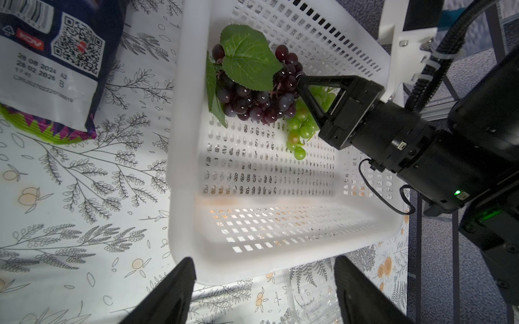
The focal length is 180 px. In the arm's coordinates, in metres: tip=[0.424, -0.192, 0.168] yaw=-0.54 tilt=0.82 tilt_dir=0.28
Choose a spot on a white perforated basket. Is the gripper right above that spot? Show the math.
White perforated basket: pixel (253, 263)
Spot straight below the gripper: (189, 217)
Error right in the image: about 0.022 m
Error up in the image: about -0.019 m
Image right, in the arm's axes = (cos(yaw), sin(yaw)) = (cos(-0.54), sin(-0.54)) = (0.858, -0.514)
Image up, in the arm's axes = (-sin(yaw), cos(yaw)) = (0.514, 0.858)
Move = error right * image right + error up * image up = 0.022 * (0.858, -0.514) + (-0.019) * (0.514, 0.858) = (0.009, -0.028) m
Target = tip + move = (0.424, -0.192) + (0.009, -0.028) = (0.433, -0.220) m
Length of the move = sqrt(0.009^2 + (-0.028)^2) = 0.029 m
Lined up (within 0.02 m)? 0.029 >= 0.02, so no
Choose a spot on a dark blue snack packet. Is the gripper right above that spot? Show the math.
Dark blue snack packet: pixel (56, 56)
Spot straight below the gripper: (189, 217)
Error right in the image: about -0.107 m
Error up in the image: about 0.127 m
Image right, in the arm's axes = (cos(yaw), sin(yaw)) = (cos(-0.54), sin(-0.54)) = (0.858, -0.514)
Image up, in the arm's axes = (-sin(yaw), cos(yaw)) = (0.514, 0.858)
Move = error right * image right + error up * image up = -0.107 * (0.858, -0.514) + 0.127 * (0.514, 0.858) = (-0.027, 0.164) m
Target = tip + move = (0.424, -0.192) + (-0.027, 0.164) = (0.397, -0.028) m
Length of the move = sqrt((-0.027)^2 + 0.164^2) = 0.166 m
Lined up (within 0.02 m)? 0.166 >= 0.02, so no
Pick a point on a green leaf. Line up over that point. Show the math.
Green leaf: pixel (246, 58)
Spot straight below the gripper: (189, 217)
Error right in the image: about 0.036 m
Error up in the image: about 0.160 m
Image right, in the arm's axes = (cos(yaw), sin(yaw)) = (cos(-0.54), sin(-0.54)) = (0.858, -0.514)
Image up, in the arm's axes = (-sin(yaw), cos(yaw)) = (0.514, 0.858)
Move = error right * image right + error up * image up = 0.036 * (0.858, -0.514) + 0.160 * (0.514, 0.858) = (0.113, 0.119) m
Target = tip + move = (0.424, -0.192) + (0.113, 0.119) = (0.537, -0.073) m
Length of the move = sqrt(0.113^2 + 0.119^2) = 0.164 m
Lined up before moving (within 0.02 m)? 0.164 >= 0.02, so no
